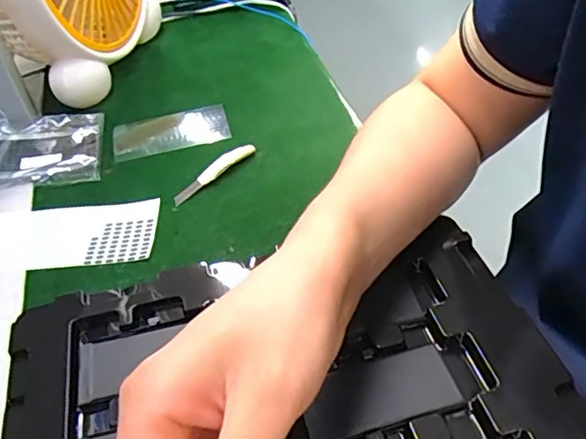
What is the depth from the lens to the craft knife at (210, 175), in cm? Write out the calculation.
Opposite edges: (173, 201), (254, 145)
Real size across the line of sight ≈ 8.5 cm
Size in the image = sqrt((254 - 173)^2 + (201 - 145)^2) = 98 px
Focal length ≈ 550 px
Depth = focal length * real size / size in the image = 550 * 8.5 / 98 = 47.7 cm
